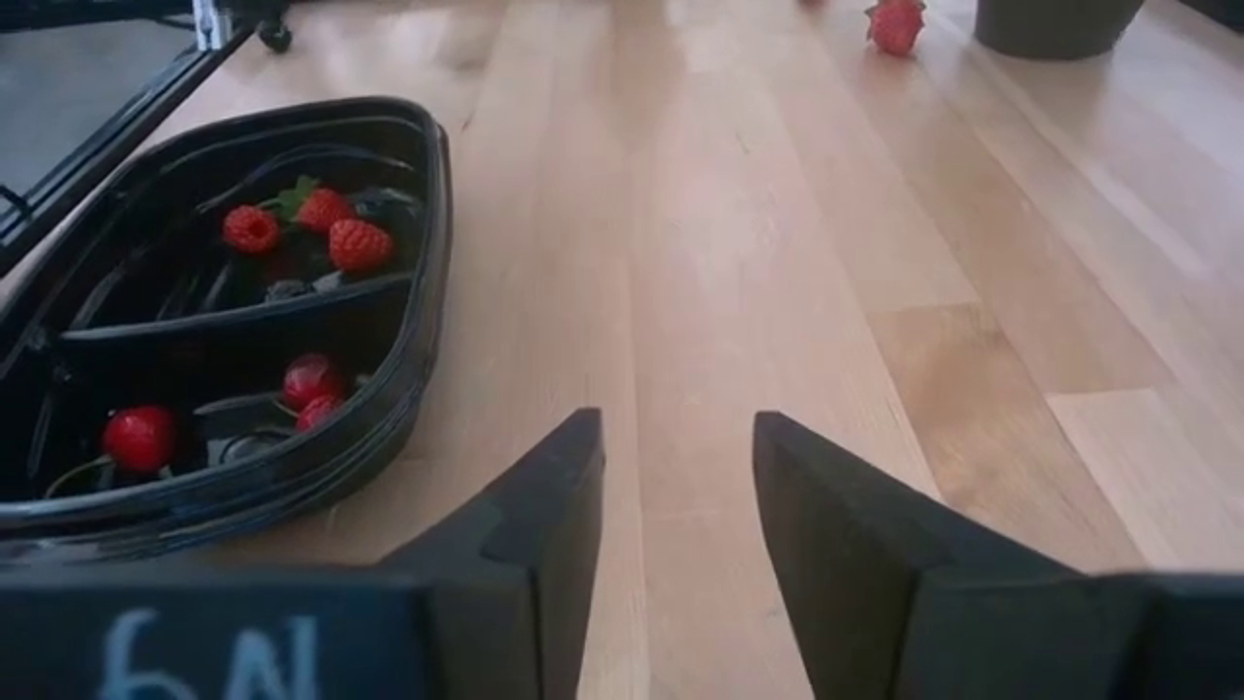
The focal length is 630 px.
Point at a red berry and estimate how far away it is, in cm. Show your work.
Position in the image: (140, 430)
Endpoints: (138, 407), (138, 473)
Apparent size = 473 − 407 = 66 px
True size ≈ 2.3 cm
Distance from the camera = focal length × true size / apparent size = 630 × 2.3 / 66 = 22.0 cm
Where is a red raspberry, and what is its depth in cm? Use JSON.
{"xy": [253, 230], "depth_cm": 30.4}
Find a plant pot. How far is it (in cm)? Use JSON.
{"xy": [1046, 30], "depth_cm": 36.9}
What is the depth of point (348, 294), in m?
0.226
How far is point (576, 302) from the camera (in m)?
0.271
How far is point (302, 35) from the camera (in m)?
0.538
